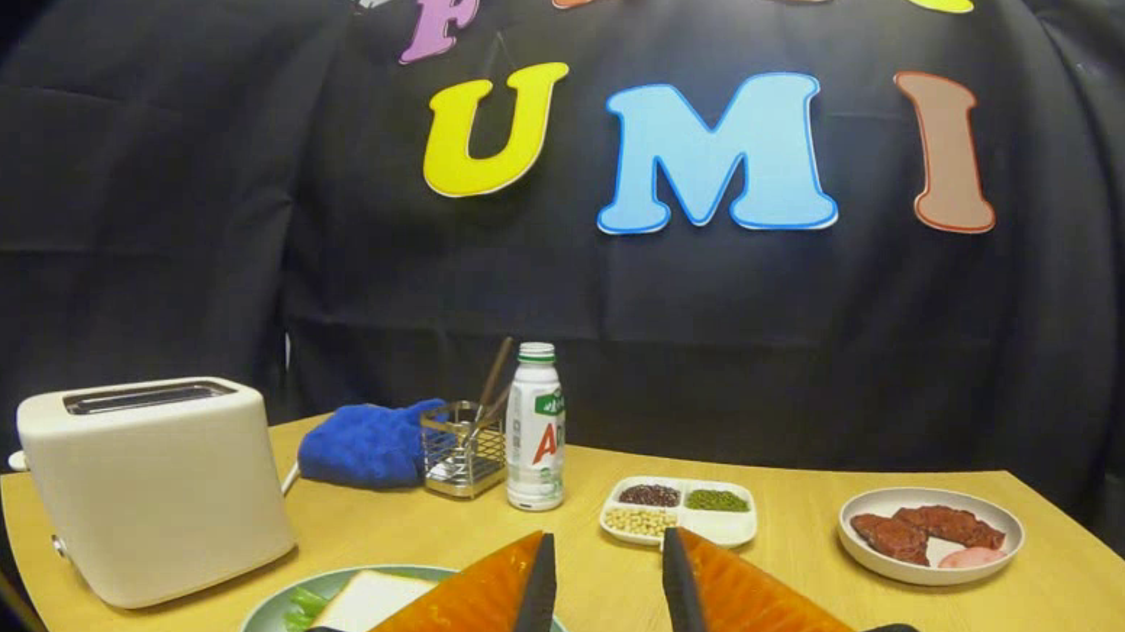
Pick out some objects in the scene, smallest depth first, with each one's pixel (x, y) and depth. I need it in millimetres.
- brown meat patty: [902, 541], 364 mm
- brown meat patty: [941, 521], 394 mm
- white divided dish: [727, 529], 437 mm
- white bottle: [535, 442], 488 mm
- blue cloth: [358, 445], 495 mm
- metal wire basket: [464, 461], 522 mm
- blue letter M: [764, 129], 630 mm

